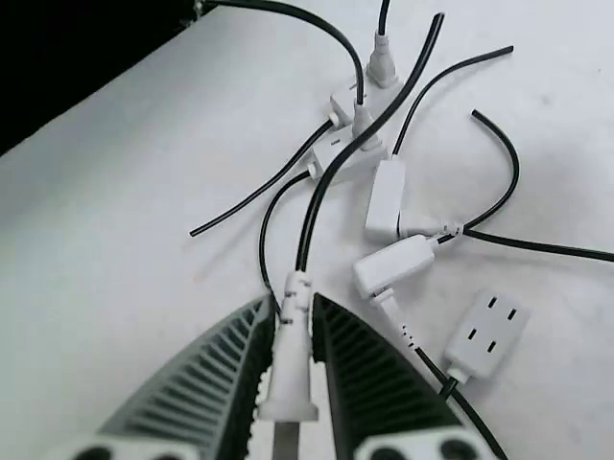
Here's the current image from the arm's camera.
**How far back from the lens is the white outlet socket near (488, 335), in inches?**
9.6 in.

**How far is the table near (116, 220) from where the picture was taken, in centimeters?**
34.9 cm.

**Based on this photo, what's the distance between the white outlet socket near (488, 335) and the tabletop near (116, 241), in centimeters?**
27.6 cm.

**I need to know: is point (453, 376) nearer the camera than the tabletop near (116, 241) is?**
Yes.

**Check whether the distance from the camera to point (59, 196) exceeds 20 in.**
No.

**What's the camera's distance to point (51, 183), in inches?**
14.9 in.

